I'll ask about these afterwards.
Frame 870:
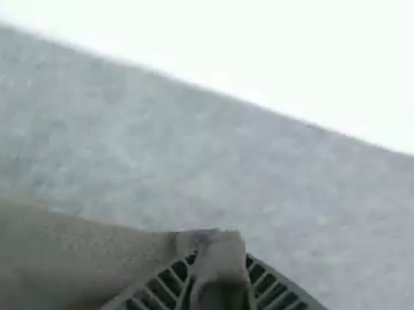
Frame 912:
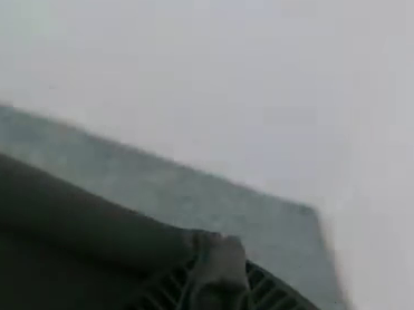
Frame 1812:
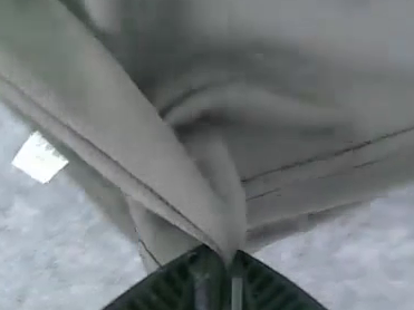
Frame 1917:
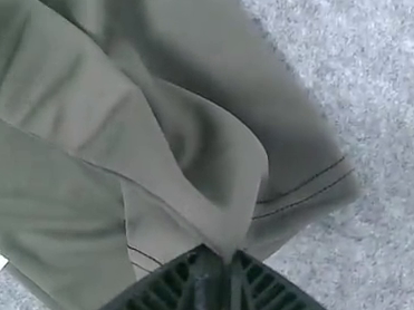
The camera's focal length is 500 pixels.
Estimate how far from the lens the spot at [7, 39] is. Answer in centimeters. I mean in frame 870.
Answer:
The distance from the camera to the spot at [7, 39] is 50.0 cm.
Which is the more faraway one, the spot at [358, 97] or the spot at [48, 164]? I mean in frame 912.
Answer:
Of the spot at [358, 97] and the spot at [48, 164], the more distant from the viewpoint is the spot at [358, 97].
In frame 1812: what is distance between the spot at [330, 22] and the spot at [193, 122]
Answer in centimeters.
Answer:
The estimated distance from the spot at [193, 122] to the spot at [330, 22] is 5.6 cm.
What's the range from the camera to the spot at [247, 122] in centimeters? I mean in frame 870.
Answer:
The camera is separated from the spot at [247, 122] by 56.5 cm.
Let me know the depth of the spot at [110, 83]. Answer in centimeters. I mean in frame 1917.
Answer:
The spot at [110, 83] lies at roughly 19.7 cm from the camera.
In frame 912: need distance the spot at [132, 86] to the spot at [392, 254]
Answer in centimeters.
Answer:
distance from the spot at [132, 86] to the spot at [392, 254] is roughly 39.2 cm
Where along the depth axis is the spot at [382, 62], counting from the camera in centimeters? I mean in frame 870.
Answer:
The camera depth at the spot at [382, 62] is 53.2 cm.
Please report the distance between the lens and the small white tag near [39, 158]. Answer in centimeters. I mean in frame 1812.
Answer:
Measured from the camera, the small white tag near [39, 158] is 20.1 cm away.
